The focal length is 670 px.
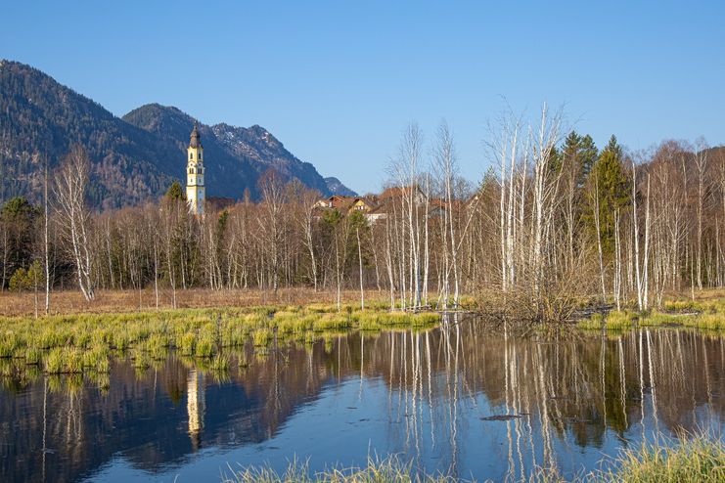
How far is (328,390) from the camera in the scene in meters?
16.0

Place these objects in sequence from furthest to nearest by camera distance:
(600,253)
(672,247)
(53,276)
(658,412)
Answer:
(53,276)
(672,247)
(600,253)
(658,412)

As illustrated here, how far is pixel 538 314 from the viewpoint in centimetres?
2509

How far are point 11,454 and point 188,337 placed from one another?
11036 mm

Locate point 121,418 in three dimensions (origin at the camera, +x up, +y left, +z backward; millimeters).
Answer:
(-3528, 4781, -13266)

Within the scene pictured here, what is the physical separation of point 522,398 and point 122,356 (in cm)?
1288

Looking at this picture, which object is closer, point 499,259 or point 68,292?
point 499,259

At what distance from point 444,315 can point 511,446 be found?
22.4 metres

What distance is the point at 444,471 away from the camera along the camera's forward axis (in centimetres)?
959

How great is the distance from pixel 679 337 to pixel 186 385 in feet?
55.1

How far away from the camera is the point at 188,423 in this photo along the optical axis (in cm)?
1290

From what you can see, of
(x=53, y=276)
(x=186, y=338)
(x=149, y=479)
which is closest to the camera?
(x=149, y=479)

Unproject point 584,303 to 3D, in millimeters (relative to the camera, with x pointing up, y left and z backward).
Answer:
(-2544, -9094, -27344)

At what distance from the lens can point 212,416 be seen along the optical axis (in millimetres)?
13461

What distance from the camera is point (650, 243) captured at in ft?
124

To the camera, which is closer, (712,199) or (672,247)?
(672,247)

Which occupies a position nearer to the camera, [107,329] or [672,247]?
[107,329]

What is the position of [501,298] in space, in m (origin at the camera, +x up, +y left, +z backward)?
(-2.23, -5.42, -26.05)

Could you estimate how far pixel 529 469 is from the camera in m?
9.64

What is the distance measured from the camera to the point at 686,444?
27.0 feet

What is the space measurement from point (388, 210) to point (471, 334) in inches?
1076

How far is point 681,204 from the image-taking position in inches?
1907

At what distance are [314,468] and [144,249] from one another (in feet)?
179
